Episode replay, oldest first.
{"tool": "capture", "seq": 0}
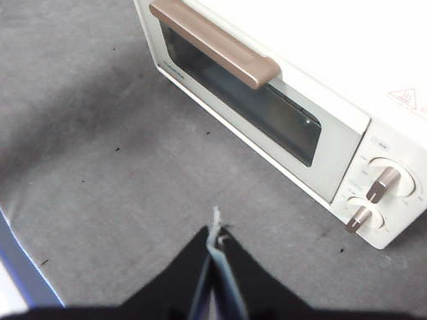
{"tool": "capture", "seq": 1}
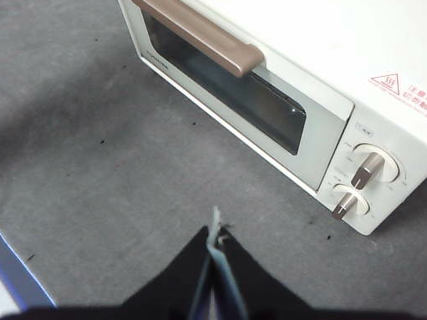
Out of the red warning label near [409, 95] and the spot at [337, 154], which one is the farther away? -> spot at [337, 154]
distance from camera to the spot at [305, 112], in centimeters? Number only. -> 30.8
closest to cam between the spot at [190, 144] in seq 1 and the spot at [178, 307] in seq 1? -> spot at [178, 307] in seq 1
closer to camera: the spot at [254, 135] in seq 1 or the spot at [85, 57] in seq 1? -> spot at [254, 135] in seq 1
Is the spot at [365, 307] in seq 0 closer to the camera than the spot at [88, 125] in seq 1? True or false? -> True
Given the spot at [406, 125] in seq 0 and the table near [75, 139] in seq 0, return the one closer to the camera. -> spot at [406, 125] in seq 0
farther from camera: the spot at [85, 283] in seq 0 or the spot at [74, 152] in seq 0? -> spot at [74, 152] in seq 0
